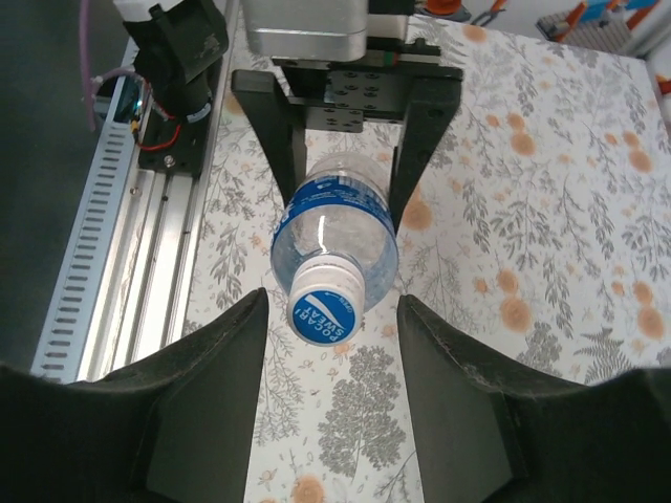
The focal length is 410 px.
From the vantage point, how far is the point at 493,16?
29.00 inches

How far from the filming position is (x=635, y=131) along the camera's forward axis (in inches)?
26.02

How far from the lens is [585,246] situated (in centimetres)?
55.6

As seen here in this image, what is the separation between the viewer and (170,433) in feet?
0.204

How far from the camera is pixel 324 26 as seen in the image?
134 mm

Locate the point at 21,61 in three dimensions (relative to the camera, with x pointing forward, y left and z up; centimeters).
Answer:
(49.4, 38.2, 22.8)

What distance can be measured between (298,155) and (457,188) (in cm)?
36.0

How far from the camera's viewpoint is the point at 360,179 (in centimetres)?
22.0

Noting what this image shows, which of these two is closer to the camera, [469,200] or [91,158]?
[91,158]

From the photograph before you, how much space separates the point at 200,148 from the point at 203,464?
1.524 ft

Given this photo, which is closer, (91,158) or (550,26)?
(91,158)

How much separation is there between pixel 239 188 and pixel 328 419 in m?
0.278

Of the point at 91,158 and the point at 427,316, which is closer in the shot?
the point at 427,316

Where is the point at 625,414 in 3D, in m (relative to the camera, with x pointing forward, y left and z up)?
(0.037, -0.026, -0.015)

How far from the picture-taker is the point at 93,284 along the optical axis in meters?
0.419

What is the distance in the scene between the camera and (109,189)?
459 millimetres

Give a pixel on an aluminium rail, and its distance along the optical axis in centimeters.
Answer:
(136, 263), 43.5 centimeters
